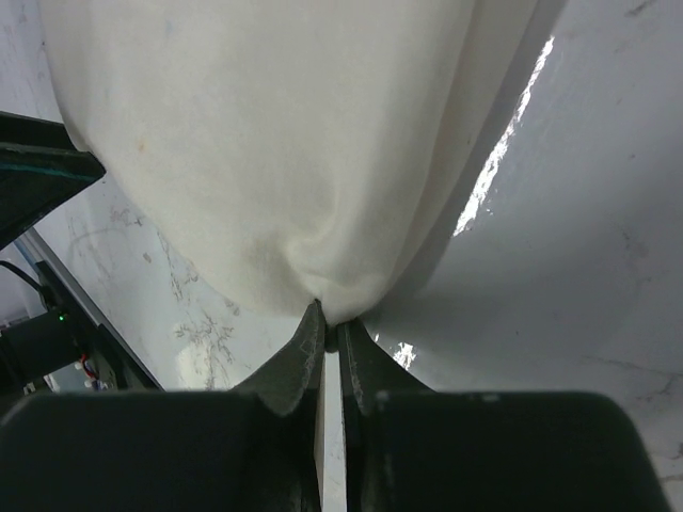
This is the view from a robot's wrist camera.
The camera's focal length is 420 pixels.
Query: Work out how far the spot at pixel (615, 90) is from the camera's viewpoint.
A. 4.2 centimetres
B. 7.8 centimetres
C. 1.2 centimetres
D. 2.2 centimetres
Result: B
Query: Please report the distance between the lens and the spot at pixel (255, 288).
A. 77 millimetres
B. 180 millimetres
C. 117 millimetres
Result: B
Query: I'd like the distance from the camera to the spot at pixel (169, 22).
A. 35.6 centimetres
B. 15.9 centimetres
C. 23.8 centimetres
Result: B
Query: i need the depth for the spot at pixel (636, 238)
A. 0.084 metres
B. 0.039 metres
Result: A
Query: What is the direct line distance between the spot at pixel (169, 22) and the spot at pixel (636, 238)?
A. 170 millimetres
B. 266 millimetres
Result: A
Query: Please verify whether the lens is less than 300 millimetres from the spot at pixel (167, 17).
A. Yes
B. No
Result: A
